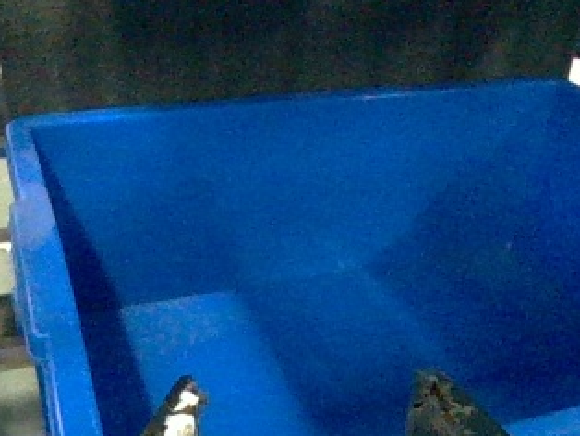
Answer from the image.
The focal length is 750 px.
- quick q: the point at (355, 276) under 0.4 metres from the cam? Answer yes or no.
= no
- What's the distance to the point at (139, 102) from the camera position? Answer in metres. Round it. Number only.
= 0.53
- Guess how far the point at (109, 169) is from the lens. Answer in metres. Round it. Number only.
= 0.53
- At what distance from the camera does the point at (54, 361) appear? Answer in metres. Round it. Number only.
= 0.30
